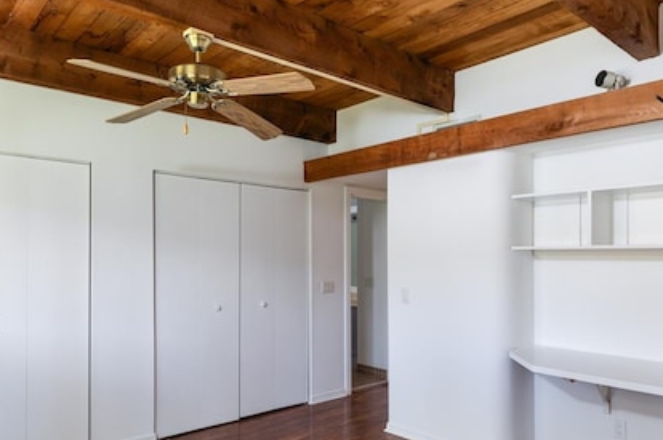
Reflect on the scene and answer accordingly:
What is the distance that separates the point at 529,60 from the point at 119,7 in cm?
259

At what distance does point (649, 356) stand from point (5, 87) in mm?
4238

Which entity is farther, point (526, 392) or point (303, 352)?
point (303, 352)

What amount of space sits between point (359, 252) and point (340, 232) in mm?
1175

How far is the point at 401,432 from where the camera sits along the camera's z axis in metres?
3.86

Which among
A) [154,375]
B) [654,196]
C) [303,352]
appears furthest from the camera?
[303,352]

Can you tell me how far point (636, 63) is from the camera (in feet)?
10.1

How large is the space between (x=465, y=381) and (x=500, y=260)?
881 millimetres

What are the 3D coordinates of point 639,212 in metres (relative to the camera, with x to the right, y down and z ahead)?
(1.81, -0.04, 3.13)

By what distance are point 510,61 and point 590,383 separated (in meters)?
2.14

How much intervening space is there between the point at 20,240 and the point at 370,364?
4204 millimetres

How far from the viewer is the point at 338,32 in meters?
3.10

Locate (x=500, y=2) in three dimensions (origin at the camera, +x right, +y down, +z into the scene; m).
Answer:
(0.91, -1.18, 2.92)

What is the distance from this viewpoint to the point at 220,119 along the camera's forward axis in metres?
4.22

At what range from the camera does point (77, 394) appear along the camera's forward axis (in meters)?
3.31

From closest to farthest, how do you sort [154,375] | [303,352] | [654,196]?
1. [654,196]
2. [154,375]
3. [303,352]

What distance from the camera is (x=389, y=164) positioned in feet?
13.2

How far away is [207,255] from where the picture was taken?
4088 millimetres

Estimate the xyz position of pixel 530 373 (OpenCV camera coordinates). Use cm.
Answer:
(136, 106, 350)

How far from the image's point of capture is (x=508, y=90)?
3.63 meters

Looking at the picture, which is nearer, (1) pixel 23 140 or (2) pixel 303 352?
(1) pixel 23 140

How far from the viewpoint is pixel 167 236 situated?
3.85 meters
